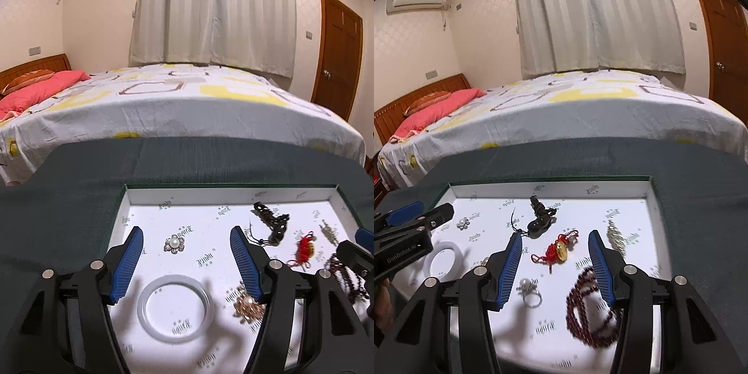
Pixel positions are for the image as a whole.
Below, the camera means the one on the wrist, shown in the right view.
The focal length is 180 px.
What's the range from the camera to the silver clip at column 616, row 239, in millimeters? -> Approx. 181 mm
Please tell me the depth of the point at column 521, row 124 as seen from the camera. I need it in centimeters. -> Approx. 46.9 cm
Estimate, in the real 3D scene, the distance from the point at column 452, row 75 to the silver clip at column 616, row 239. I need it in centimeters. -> Approx. 240.2 cm
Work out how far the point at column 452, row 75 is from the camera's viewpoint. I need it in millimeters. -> Approx. 1533 mm
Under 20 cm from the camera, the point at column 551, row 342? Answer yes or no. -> Yes
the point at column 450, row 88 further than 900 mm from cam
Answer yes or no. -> Yes
